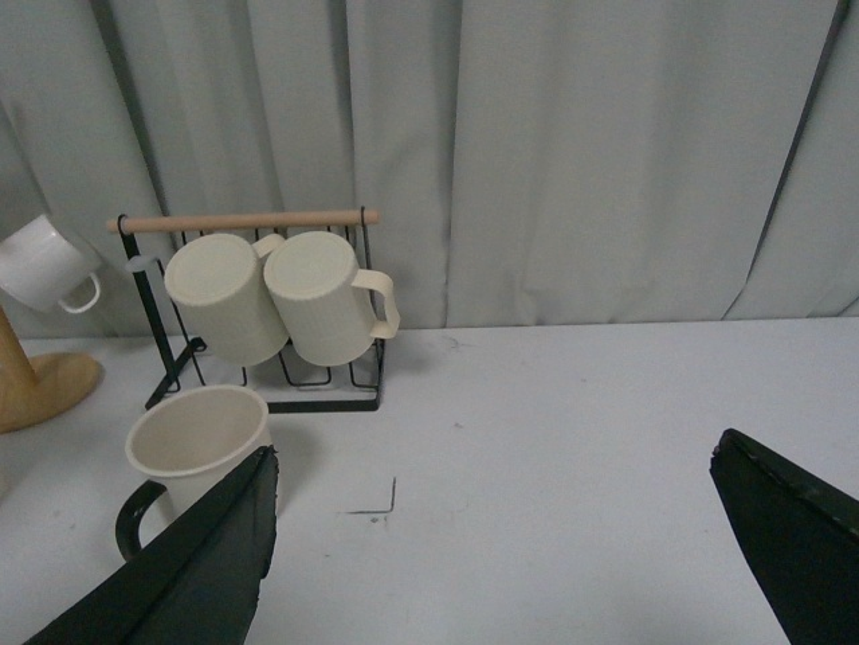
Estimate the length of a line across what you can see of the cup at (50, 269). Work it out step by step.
Real span: about 6.7 cm
Edge pixels: (23, 302), (71, 245)
Span in pixels = sqrt((71 - 23)^2 + (302 - 245)^2) = 75 px
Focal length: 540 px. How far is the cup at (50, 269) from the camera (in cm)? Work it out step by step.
Distance from the camera = focal length * real span / span in pixels = 540 * 6.7 / 75 = 48.2 cm
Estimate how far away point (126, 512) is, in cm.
32.3
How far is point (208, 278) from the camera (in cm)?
42.2
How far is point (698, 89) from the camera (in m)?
0.473
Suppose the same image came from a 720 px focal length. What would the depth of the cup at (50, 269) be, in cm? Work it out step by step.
Distance from the camera = focal length * real span / span in pixels = 720 * 6.7 / 75 = 64.3 cm
